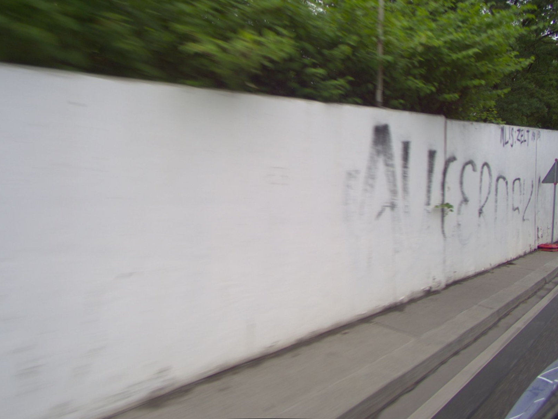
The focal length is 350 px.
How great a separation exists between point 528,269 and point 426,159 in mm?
4446

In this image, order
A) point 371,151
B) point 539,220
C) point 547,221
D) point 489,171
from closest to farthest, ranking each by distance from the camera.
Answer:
point 371,151, point 489,171, point 539,220, point 547,221

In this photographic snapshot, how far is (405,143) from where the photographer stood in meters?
4.95

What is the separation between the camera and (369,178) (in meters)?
4.33

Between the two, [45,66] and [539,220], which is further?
[539,220]

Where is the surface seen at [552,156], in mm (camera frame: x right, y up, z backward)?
(10401, 1932, -13389)

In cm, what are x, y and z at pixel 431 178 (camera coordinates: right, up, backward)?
(242, 47, -555)

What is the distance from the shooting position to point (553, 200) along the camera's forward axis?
13.6 meters

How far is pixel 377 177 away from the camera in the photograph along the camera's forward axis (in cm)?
449

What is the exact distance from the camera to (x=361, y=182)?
4.23m

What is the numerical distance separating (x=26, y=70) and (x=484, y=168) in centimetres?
788

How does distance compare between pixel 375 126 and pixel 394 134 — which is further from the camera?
pixel 394 134

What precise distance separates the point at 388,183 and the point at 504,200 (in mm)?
5579

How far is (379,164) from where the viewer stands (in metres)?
4.50

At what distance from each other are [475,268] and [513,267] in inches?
70.3

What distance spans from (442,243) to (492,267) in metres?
2.86

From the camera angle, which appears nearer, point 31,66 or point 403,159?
point 31,66

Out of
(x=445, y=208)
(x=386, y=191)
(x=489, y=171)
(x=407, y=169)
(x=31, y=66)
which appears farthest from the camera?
(x=489, y=171)

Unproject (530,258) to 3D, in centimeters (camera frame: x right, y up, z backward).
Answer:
(677, -126, -952)

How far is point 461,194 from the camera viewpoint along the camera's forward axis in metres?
6.44

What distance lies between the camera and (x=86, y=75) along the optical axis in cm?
211

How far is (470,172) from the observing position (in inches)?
266

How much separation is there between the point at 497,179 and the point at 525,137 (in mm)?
3171
